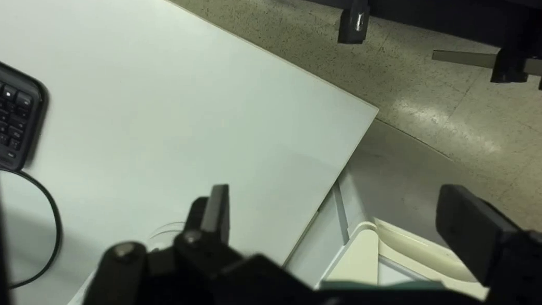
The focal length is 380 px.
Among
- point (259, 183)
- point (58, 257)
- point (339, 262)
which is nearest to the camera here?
point (339, 262)

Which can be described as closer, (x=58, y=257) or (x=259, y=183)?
(x=259, y=183)

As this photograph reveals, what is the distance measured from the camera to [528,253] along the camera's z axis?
109 millimetres

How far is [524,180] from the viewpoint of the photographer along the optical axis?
4.266 ft

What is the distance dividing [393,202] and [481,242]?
452 millimetres

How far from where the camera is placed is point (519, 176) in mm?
1298

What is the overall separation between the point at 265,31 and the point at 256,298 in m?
1.225

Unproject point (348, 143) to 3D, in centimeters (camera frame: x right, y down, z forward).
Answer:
(12.1, -1.5, 59.6)

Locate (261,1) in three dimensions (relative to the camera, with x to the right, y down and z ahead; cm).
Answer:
(-2.9, -47.6, 120.6)

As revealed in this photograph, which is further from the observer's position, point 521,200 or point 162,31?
point 521,200

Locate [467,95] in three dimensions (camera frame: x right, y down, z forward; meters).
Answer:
(0.631, -0.184, 1.242)

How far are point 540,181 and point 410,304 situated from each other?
58.54 inches

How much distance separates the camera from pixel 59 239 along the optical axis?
71.4cm

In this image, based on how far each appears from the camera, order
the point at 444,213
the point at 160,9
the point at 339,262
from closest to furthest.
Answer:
the point at 444,213
the point at 339,262
the point at 160,9

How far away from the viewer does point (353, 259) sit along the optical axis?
18.45 inches

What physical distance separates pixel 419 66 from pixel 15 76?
3.597 feet

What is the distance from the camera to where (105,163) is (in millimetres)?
653

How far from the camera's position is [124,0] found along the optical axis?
55.2cm

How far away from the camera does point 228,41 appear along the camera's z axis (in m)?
0.558

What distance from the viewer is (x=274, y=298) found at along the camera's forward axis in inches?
3.29

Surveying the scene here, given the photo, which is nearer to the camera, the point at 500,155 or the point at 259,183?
the point at 259,183

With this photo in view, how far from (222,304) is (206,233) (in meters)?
0.026

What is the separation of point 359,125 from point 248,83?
7.14 inches
